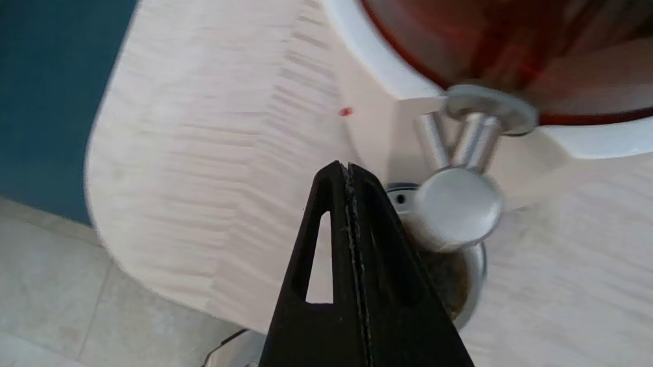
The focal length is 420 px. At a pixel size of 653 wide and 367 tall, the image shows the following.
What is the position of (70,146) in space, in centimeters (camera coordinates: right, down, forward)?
(-50.8, -7.4, 79.2)

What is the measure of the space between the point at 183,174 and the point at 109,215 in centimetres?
9.2

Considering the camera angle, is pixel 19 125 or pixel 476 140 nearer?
pixel 476 140

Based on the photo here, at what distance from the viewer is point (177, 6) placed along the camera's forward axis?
0.468m

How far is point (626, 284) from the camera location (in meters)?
0.359

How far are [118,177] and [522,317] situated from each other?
42.1 centimetres

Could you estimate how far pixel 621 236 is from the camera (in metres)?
0.367

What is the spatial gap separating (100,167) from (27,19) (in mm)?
676

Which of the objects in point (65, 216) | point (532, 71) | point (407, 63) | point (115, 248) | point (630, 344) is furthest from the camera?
point (65, 216)

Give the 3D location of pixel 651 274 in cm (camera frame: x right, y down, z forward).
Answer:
(27.4, 7.7, 35.9)

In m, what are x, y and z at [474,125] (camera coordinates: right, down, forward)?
(0.051, -0.020, 0.146)

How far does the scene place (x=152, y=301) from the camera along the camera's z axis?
119.0cm

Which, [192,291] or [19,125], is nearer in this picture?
[192,291]

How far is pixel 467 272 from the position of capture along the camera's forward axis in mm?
233

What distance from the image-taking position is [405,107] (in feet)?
0.557

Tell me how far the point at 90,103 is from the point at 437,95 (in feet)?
2.735

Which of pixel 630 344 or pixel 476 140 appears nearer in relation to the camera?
pixel 476 140

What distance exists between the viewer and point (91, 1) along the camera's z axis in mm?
851

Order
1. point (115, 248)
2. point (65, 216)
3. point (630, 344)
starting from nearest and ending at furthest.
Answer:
point (630, 344) < point (115, 248) < point (65, 216)

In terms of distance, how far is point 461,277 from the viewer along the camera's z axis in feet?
0.768

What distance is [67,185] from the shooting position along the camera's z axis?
77.8 cm

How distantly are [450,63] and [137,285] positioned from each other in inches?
50.06

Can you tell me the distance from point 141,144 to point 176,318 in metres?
0.888
